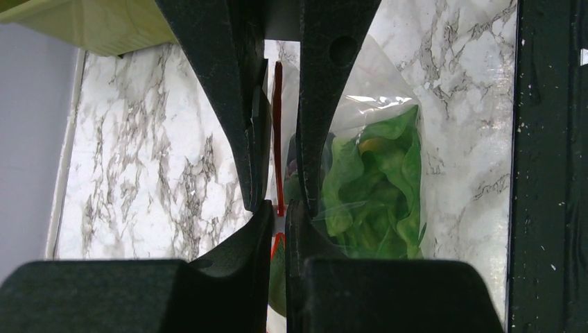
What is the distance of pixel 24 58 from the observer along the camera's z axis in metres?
0.534

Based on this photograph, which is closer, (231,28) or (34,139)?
(231,28)

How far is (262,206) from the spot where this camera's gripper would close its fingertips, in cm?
1.9

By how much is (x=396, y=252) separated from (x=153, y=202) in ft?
1.329

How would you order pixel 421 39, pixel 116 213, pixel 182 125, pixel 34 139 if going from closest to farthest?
1. pixel 421 39
2. pixel 182 125
3. pixel 116 213
4. pixel 34 139

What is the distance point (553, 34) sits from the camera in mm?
300

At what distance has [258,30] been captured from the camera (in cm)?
11.2

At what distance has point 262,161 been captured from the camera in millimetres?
121

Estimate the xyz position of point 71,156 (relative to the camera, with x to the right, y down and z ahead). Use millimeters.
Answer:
(-433, -27, 572)

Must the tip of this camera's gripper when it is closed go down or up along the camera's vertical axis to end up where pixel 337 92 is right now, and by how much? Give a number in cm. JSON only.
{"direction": "up", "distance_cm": 4.3}

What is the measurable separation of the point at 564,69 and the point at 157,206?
53.9 centimetres

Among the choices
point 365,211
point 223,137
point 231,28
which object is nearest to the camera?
point 231,28

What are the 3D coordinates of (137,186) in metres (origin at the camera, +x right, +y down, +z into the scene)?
(-0.263, 0.026, 0.494)

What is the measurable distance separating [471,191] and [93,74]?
66.0 centimetres

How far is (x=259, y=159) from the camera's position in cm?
11.6

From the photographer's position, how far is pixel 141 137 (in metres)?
0.502

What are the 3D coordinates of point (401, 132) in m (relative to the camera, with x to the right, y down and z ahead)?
(0.063, -0.022, 0.179)

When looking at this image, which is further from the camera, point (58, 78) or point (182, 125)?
point (58, 78)

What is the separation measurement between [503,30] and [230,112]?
1.150 ft

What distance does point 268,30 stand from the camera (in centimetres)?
12.9

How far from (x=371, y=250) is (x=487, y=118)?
218 millimetres

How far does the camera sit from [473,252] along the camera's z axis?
0.306 m

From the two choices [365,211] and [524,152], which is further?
[524,152]

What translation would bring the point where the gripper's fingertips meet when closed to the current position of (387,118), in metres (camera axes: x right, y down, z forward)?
(0.062, -0.050, 0.033)

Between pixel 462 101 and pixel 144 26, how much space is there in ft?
1.410

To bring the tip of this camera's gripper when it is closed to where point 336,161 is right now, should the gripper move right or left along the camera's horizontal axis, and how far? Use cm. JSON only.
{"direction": "right", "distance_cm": 3.0}

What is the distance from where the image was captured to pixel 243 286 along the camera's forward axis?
0.065 meters
